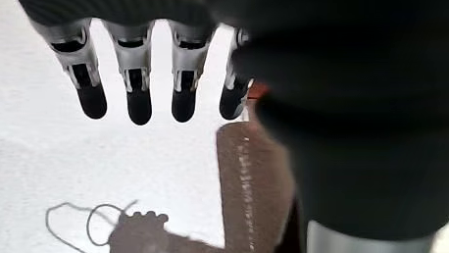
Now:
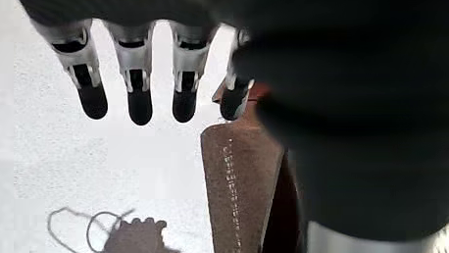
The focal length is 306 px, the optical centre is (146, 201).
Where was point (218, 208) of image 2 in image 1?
[231, 209]
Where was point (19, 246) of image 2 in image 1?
[26, 237]
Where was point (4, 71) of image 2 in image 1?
[20, 56]
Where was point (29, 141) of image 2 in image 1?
[42, 130]
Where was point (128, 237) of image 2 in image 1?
[138, 234]
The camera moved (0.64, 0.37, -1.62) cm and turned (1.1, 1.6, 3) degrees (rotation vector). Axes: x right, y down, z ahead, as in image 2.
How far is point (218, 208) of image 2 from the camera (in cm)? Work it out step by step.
Same point in image 1: (231, 209)
Lens distortion: small
With the camera's turn undone = (231, 209) rotated by (-1.1, -1.6, -3) degrees = (222, 211)
Shift in x = 222 - 218 = 4 px, too small to triangulate
Depth by eye ≈ 55.3 cm
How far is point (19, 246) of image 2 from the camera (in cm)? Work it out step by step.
Same point in image 1: (26, 237)
Lens distortion: small
With the camera's turn undone = (26, 237) rotated by (-1.1, -1.6, -3) degrees = (18, 250)
Shift in y = 250 - 246 = 4 px, too small to triangulate
Depth by eye ≈ 50.9 cm
